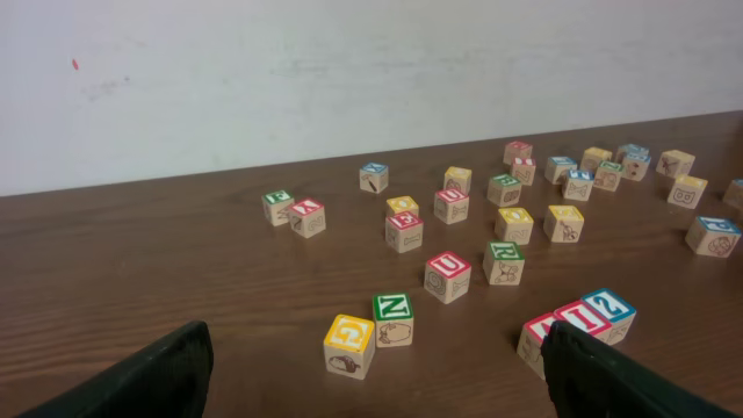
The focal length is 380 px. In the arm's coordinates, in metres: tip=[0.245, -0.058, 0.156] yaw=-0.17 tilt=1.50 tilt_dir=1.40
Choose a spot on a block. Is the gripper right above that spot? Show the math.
Block: at (350, 346)
Going straight down, the gripper lands: below the image
Error right in the image ~ -0.016 m
Error up in the image ~ 0.113 m
Image right, in the arm's axes = (cos(yaw), sin(yaw)) = (cos(-0.17), sin(-0.17)) = (0.986, -0.169)
Image up, in the arm's axes = (-sin(yaw), cos(yaw)) = (0.169, 0.986)
Move = error right * image right + error up * image up = -0.016 * (0.986, -0.169) + 0.113 * (0.169, 0.986) = (0.003, 0.114) m
New position = tip + move = (0.245, -0.058) + (0.003, 0.114) = (0.248, 0.056) m
Length of the move = sqrt(0.003**2 + 0.114**2) = 0.114 m
Lined up (within 0.02 m)? 0.114 >= 0.02, so no
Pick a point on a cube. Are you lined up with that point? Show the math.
Cube: at (713, 236)
Going straight down, the gripper lands: below the image
Error right in the image ~ 0.343 m
Error up in the image ~ 0.250 m
Image right, in the arm's axes = (cos(yaw), sin(yaw)) = (cos(-0.17), sin(-0.17)) = (0.986, -0.169)
Image up, in the arm's axes = (-sin(yaw), cos(yaw)) = (0.169, 0.986)
Move = error right * image right + error up * image up = 0.343 * (0.986, -0.169) + 0.250 * (0.169, 0.986) = (0.380, 0.189) m
New position = tip + move = (0.245, -0.058) + (0.380, 0.189) = (0.625, 0.131) m
Length of the move = sqrt(0.380**2 + 0.189**2) = 0.424 m
Lined up (within 0.02 m)? 0.424 >= 0.02, so no
